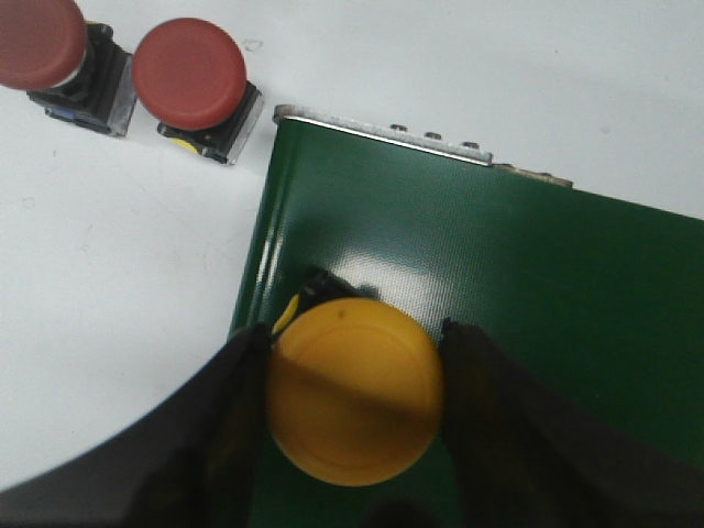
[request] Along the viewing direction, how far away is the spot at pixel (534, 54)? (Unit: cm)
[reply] 27.5
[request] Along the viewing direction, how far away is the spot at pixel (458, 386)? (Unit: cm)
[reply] 11.5
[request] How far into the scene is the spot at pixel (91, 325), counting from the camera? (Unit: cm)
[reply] 25.2
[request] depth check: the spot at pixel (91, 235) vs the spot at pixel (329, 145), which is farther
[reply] spot at pixel (91, 235)
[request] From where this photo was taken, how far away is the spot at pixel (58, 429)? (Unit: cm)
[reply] 25.0
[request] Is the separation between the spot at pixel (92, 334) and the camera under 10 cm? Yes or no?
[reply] No.
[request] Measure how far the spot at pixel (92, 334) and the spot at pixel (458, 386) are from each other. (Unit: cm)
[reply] 19.8
